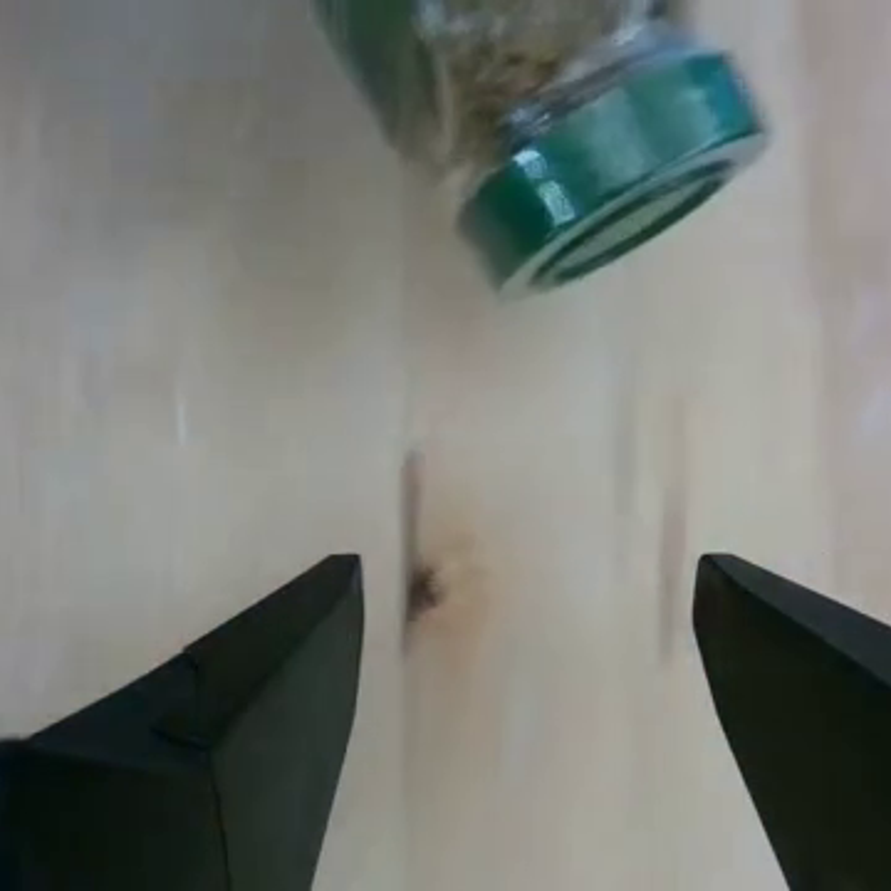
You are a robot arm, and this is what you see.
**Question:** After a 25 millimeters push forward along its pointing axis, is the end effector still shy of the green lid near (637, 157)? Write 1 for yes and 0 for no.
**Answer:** 0

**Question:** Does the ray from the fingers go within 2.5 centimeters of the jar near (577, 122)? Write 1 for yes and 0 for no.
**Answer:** 0

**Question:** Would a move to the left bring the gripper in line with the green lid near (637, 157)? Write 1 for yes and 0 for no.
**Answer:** 0

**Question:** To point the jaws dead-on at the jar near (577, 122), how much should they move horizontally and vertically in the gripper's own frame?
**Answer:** 8 millimeters to the right and 60 millimeters up

